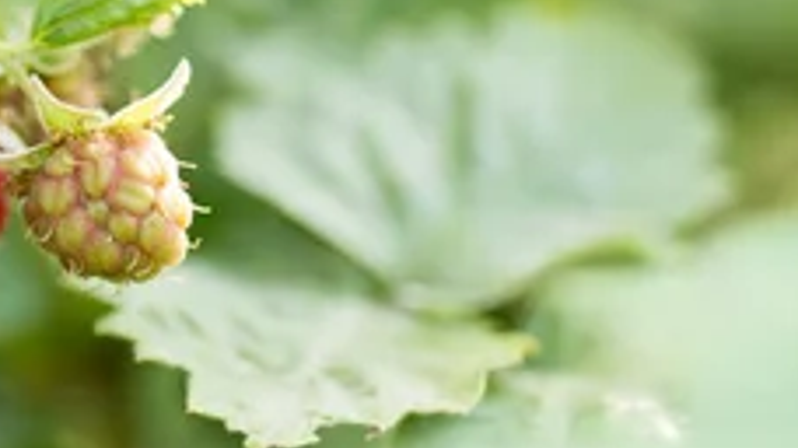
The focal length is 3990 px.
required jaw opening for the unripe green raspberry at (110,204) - 0.012 m.
